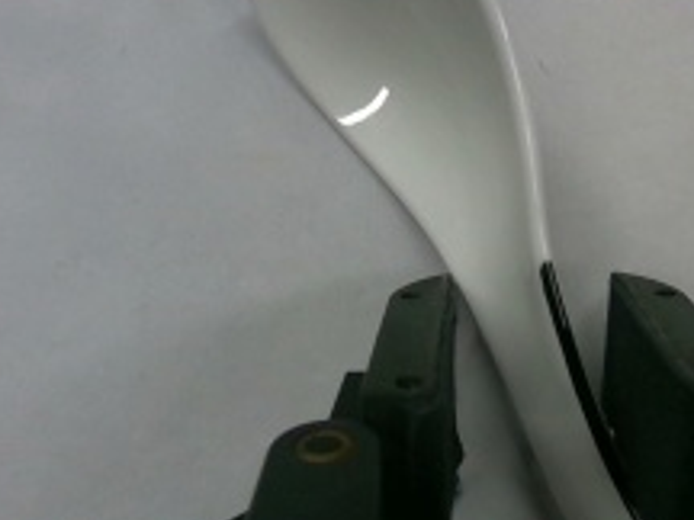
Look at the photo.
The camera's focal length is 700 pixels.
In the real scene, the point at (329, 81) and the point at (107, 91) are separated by 40 mm, point to point.
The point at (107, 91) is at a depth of 122 mm.
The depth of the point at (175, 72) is 121 mm.
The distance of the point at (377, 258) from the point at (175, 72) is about 46 mm.
